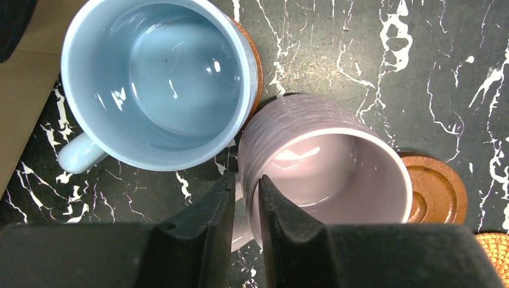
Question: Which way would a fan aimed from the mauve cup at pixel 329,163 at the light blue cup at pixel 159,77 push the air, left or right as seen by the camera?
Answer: Left.

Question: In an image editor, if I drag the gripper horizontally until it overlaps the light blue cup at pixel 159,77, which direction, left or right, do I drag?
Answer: Left.

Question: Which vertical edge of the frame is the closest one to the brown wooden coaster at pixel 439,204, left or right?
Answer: Right.

